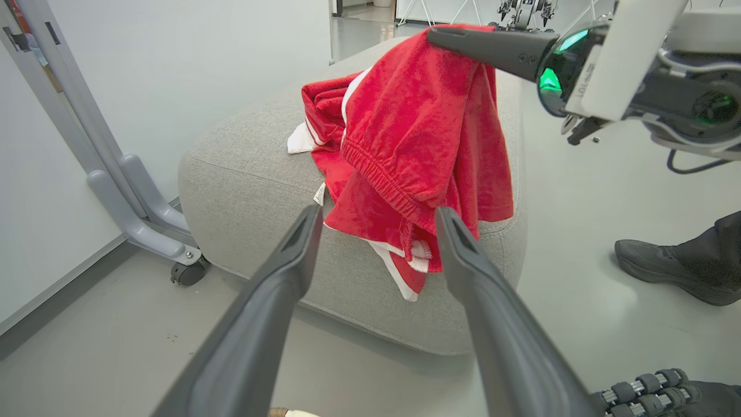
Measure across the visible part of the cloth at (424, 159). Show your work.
Real size ≈ 16.3 cm
Endpoints: (335, 205), (498, 123)
Size in the image = √((498 − 335)² + (205 − 123)²) = 182 px
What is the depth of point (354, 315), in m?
0.433
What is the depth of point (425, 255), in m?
0.271
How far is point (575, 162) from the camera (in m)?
1.081
